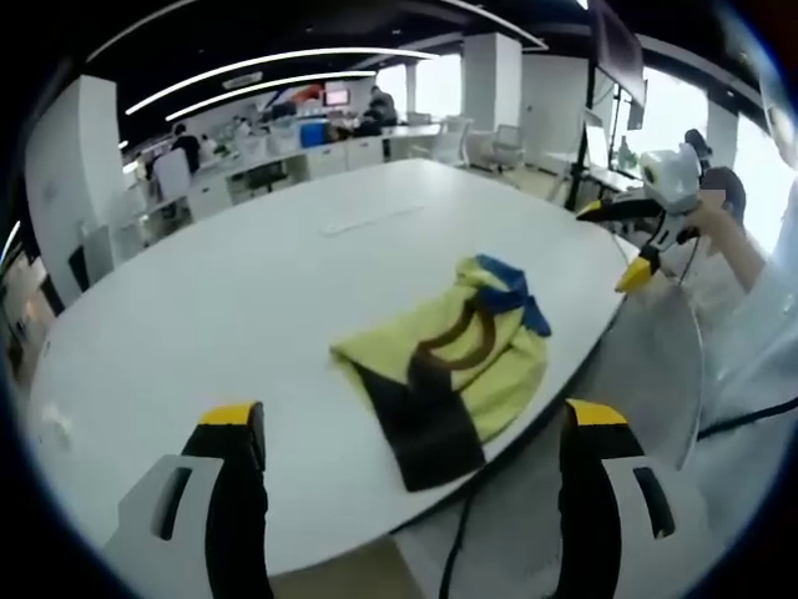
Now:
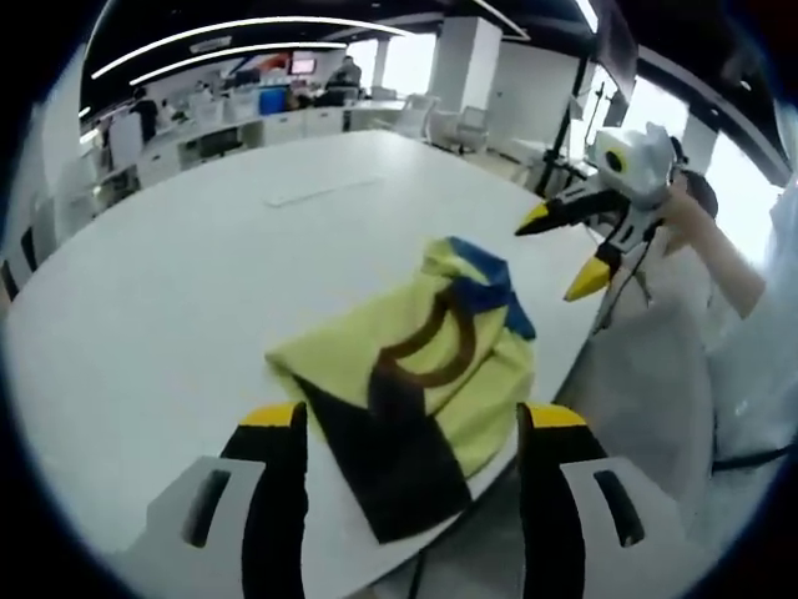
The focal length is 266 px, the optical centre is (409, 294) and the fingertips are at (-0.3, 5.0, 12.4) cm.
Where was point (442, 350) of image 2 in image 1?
[468, 342]
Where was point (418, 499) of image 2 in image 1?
[441, 456]
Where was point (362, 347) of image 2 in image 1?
[404, 340]
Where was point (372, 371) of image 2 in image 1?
[411, 358]
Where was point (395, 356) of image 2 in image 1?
[430, 347]
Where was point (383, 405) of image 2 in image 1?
[418, 384]
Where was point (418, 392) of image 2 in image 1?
[446, 374]
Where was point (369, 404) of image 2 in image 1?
[408, 382]
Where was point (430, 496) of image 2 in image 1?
[451, 456]
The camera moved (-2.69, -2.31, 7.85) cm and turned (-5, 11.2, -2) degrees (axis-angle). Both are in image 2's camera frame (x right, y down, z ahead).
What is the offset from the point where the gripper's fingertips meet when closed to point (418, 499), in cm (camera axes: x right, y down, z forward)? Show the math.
In image 1: (441, 456)
Lens distortion: too large to triangulate
Depth by eye ≈ 16.6 cm
Right of the camera ≈ 0.7 cm
Down from the camera ≈ 16.5 cm
From the fingertips = (right, down, depth) - fingertips = (0.7, 16.5, 16.6) - (-0.3, 5.0, 12.4) = (1.0, 11.5, 4.2) cm
Between the fingers? no
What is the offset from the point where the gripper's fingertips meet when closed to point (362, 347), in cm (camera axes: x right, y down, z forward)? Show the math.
In image 1: (404, 340)
Lens distortion: small
Without the rotation = (404, 340) rotated by (5, -11.2, 2) degrees = (350, 316)
Shift in y = 316 - 347 = -31 px
Pixels from centre = 316 - 294 = 22 px
Depth = (focal length · move down - pixels from centre · move ahead) / shift = (266 · (-2.31) - 22 · 7.85) / (-31) = (-614.46 - 172.7) / (-31) = -787.16 / (-31) = 25.4 cm
Right of the camera ≈ -4.7 cm
Down from the camera ≈ 5.2 cm
From the fingertips = (right, down, depth) - fingertips = (-4.7, 5.2, 25.4) - (-0.3, 5.0, 12.4) = (-4.4, 0.2, 13.0) cm
Between the fingers? no
